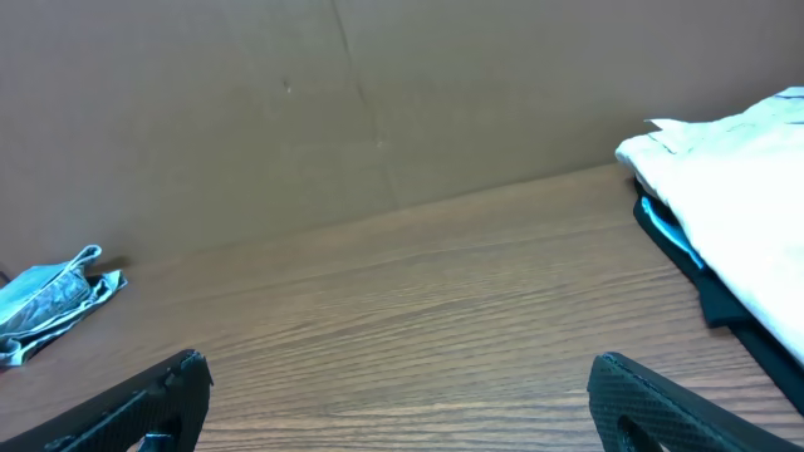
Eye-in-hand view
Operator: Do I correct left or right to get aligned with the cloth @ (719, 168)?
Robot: right
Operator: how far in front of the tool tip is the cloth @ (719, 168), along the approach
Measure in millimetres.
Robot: 312
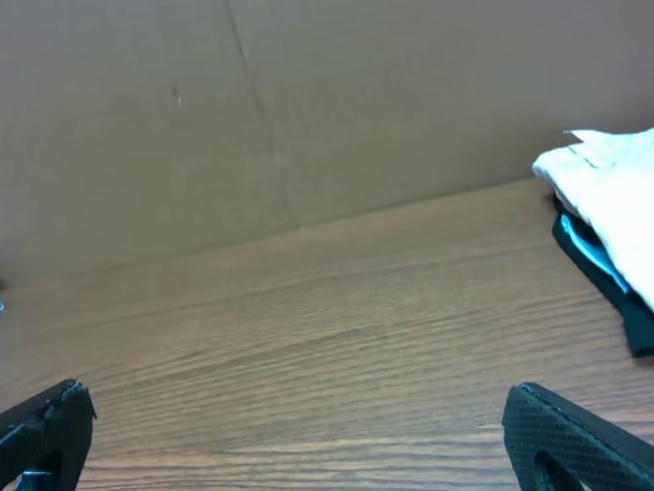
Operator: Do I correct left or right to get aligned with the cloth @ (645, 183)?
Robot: right
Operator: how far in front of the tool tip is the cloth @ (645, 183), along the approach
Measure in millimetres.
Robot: 314
